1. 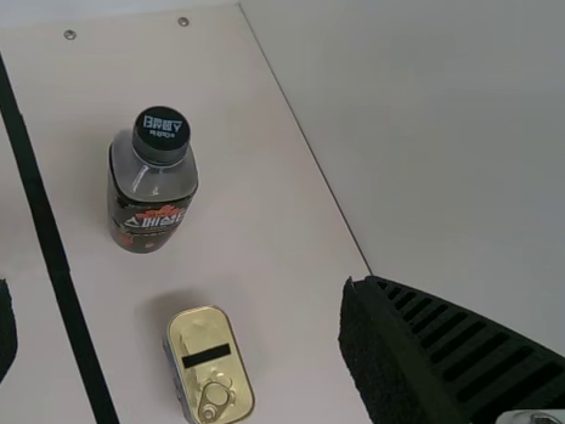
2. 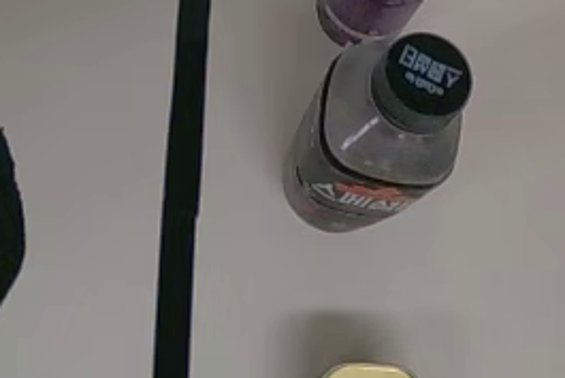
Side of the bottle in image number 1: left.
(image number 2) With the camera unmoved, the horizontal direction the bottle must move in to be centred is left.
